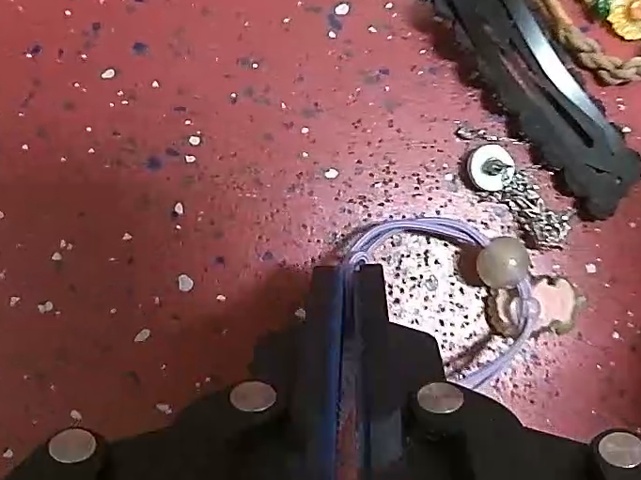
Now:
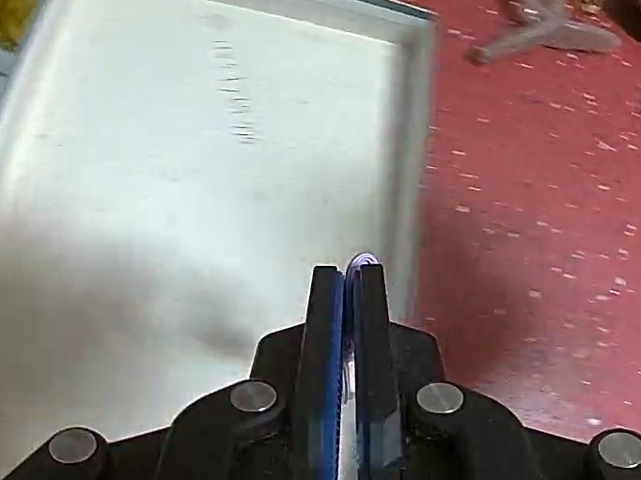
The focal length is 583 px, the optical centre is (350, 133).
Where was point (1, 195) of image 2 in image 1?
out of view
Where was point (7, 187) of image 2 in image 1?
out of view
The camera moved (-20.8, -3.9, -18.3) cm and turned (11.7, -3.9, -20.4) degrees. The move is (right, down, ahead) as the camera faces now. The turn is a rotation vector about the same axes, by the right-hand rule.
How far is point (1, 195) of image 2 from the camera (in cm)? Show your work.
Match in image 1: out of view, so can't triangulate
Depth ≈ 25.5 cm
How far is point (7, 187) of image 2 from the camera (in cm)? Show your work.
Match in image 1: out of view, so can't triangulate
Depth ≈ 25.8 cm
